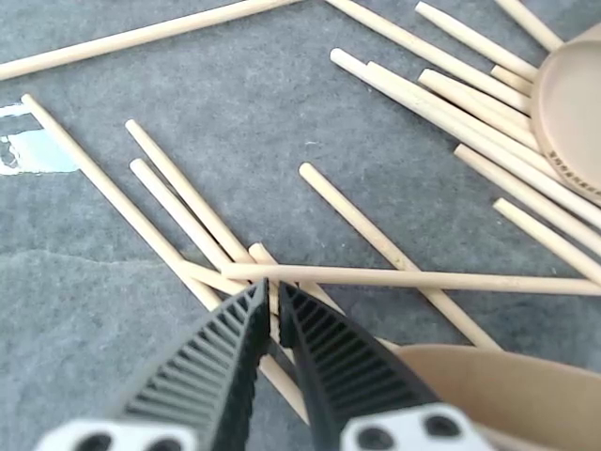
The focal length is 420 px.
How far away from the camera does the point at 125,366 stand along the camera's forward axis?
142 millimetres

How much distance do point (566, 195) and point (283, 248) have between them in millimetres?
104

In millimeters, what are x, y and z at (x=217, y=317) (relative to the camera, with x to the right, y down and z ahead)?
(-21, 23, 109)

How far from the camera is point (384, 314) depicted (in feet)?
0.478

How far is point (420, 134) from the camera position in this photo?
0.535 feet

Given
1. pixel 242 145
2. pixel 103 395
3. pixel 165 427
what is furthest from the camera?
pixel 242 145

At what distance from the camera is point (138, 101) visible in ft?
0.549

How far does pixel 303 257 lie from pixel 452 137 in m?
0.073

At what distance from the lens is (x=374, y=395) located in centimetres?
8.0

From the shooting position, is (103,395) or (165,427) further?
(103,395)

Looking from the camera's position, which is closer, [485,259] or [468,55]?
[485,259]

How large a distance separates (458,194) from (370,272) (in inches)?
1.76

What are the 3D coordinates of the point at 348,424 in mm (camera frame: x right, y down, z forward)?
(8, 34, 72)

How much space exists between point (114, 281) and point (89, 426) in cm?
8.6

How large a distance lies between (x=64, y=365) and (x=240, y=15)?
148 mm

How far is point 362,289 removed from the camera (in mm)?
148

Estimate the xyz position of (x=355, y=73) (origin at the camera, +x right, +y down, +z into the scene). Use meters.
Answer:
(0.022, -0.061, 0.169)

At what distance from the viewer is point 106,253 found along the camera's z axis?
152mm

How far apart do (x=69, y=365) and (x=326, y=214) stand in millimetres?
101

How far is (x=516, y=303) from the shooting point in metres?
0.146

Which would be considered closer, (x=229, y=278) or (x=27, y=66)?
(x=229, y=278)

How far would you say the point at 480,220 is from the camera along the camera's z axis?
0.154 m

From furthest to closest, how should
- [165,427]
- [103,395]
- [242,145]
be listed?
[242,145]
[103,395]
[165,427]
